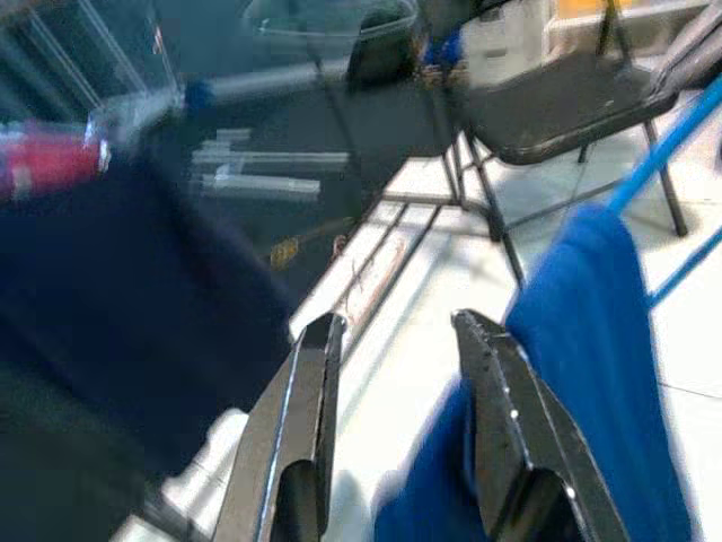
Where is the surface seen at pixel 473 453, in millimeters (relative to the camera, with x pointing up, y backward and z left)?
(-39, -95, -22)

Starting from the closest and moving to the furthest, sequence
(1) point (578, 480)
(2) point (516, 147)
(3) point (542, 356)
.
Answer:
(1) point (578, 480)
(3) point (542, 356)
(2) point (516, 147)

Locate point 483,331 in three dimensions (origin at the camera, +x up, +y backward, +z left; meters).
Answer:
(-0.013, -0.097, -0.025)

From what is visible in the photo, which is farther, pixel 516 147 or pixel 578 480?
pixel 516 147

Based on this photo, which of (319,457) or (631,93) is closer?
(319,457)

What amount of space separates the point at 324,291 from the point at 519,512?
48.93 inches

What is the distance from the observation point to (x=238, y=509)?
63 mm

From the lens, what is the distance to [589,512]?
6.3cm

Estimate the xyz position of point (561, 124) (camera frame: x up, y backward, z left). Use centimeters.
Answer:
(28.9, -92.2, -39.5)

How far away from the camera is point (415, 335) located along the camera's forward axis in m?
1.097

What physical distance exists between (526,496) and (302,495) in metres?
0.035

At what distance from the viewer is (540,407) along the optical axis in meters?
0.078

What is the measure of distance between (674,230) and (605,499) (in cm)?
128.2

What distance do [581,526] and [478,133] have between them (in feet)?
3.434

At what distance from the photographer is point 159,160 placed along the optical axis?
1.579 feet

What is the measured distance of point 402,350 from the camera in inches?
42.56

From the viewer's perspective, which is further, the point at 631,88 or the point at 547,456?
the point at 631,88

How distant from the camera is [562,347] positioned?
10.9cm

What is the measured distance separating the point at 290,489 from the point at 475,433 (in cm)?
4.1

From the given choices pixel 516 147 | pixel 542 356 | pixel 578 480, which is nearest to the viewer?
pixel 578 480

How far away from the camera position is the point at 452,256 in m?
1.263

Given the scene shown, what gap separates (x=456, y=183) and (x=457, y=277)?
0.252 metres

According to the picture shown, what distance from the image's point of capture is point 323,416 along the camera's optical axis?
0.076m
